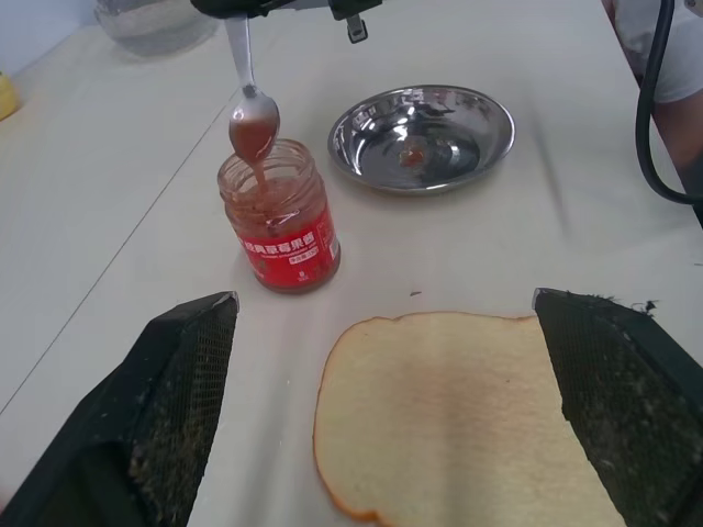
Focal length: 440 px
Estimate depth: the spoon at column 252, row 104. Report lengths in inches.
It's about 8.3 in away.

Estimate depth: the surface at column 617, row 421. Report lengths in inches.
It's about 2.8 in away.

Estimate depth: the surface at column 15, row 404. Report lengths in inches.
It's about 10.9 in away.

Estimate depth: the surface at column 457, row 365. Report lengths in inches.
It's about 8.7 in away.

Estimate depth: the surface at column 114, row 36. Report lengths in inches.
It's about 23.4 in away.

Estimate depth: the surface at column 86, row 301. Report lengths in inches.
It's about 12.8 in away.

